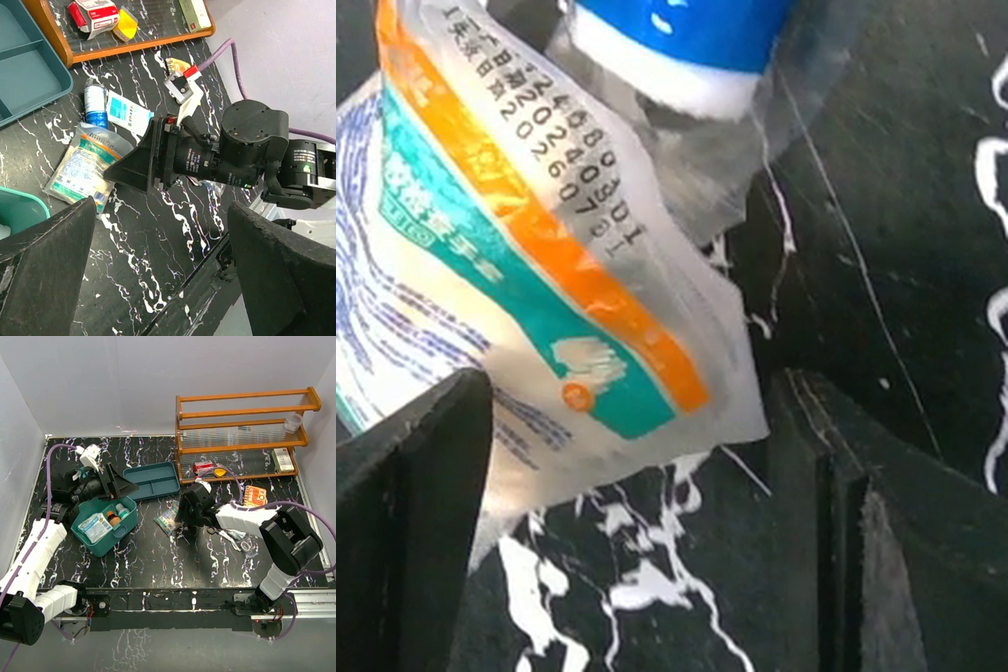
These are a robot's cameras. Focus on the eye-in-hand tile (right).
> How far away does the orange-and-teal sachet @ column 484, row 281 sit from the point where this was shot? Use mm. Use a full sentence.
Along the camera's viewing axis, the orange-and-teal sachet @ column 484, row 281 is 133 mm out.
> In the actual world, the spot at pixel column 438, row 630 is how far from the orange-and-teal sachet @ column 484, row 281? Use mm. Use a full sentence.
The spot at pixel column 438, row 630 and the orange-and-teal sachet @ column 484, row 281 sit about 50 mm from each other.
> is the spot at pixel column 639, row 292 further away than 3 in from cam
Yes
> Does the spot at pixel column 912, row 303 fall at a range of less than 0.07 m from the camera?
No
